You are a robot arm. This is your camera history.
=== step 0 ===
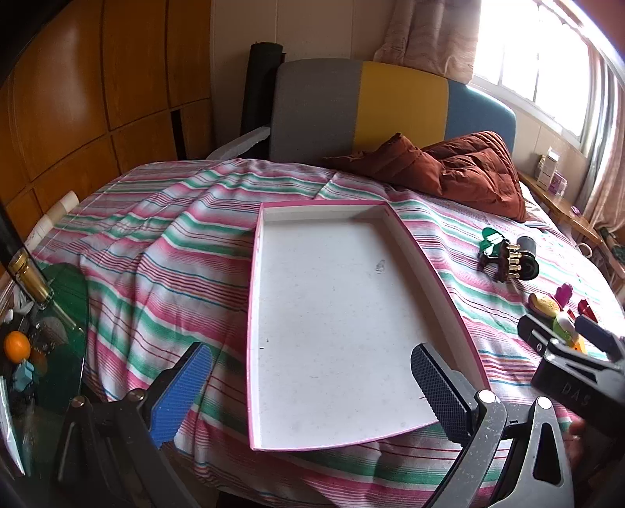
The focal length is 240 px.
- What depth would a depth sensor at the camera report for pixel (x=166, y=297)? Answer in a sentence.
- It's roughly 24.3 centimeters from the lens.
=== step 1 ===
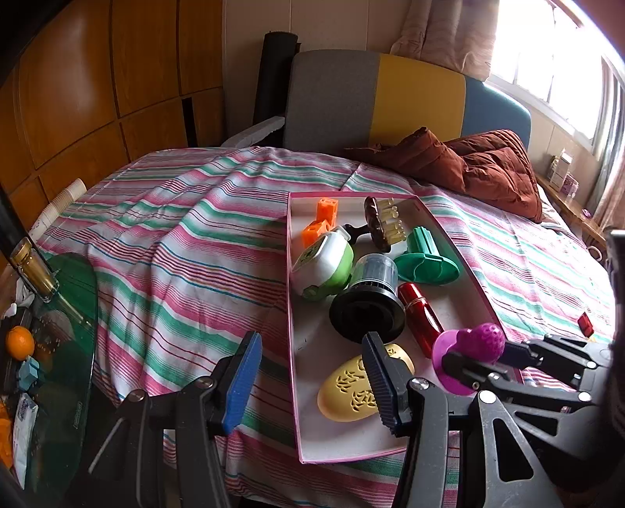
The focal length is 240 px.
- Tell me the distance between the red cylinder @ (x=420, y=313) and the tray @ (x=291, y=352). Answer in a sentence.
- It's about 11.3 centimeters.
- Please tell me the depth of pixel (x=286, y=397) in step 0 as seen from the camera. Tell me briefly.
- Close to 17.1 centimeters.
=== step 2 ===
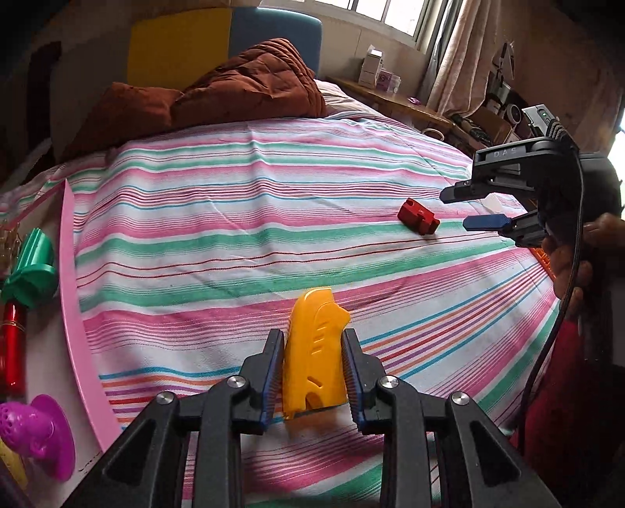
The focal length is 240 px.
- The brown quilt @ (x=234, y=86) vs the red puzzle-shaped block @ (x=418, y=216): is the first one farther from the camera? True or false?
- True
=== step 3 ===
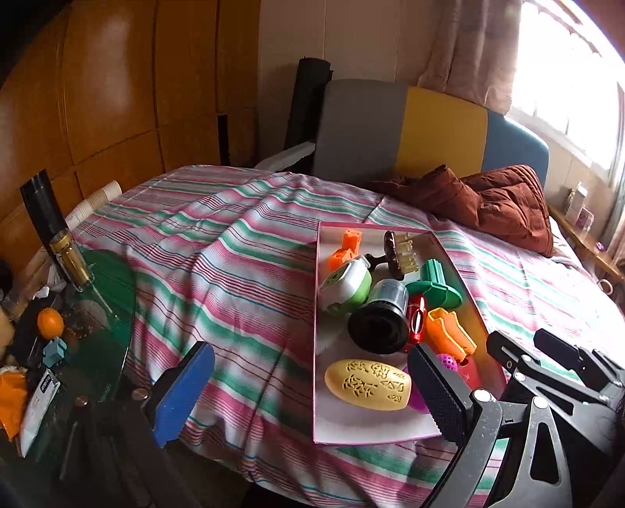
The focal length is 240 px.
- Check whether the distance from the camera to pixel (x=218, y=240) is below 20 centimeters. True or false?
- False
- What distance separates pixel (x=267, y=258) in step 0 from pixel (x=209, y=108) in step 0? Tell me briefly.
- ~136.4 centimeters
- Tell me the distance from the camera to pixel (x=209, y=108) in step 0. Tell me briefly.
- 108.7 centimeters or so.
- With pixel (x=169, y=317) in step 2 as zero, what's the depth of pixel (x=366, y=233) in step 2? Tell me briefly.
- By about 8.7 centimeters.
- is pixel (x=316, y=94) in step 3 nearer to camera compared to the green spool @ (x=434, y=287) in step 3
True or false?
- False
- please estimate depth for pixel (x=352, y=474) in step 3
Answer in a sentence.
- The depth is 13.8 centimeters.
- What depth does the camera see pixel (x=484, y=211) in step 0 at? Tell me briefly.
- About 43.7 centimeters from the camera.
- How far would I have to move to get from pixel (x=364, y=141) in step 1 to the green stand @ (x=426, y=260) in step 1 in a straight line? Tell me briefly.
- ~85.9 centimeters
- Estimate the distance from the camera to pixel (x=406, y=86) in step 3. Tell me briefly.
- Roughly 74.6 centimeters from the viewpoint.
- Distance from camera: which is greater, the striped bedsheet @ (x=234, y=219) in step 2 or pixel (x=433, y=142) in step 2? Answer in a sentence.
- My answer is pixel (x=433, y=142) in step 2.
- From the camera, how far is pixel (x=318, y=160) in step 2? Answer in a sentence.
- The camera is 29.0 centimeters from pixel (x=318, y=160) in step 2.
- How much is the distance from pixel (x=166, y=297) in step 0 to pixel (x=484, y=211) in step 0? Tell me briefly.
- Somewhere around 62.8 centimeters.
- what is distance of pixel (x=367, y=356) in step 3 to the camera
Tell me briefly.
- Maybe 22.2 centimeters.
